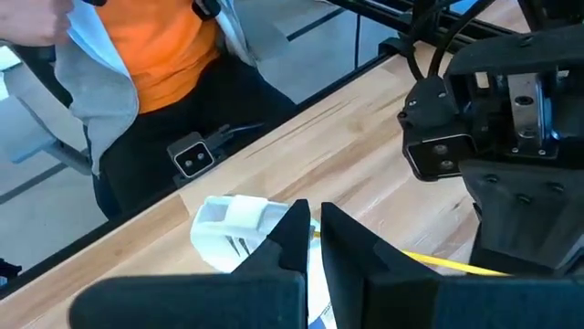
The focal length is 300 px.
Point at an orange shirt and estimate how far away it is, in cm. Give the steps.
Location: (162, 39)
Edge pixels: (122, 59), (214, 20)
Apparent span = √((214 − 122)² + (59 − 20)²) = 100 px
Real span ≈ 17.0 cm
Depth = focal length × real span / apparent span = 300 × 17.0 / 100 = 51.0 cm
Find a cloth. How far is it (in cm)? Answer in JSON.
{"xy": [134, 165], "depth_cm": 45.8}
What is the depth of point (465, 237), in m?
0.299
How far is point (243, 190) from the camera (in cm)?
38.1
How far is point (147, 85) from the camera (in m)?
0.508
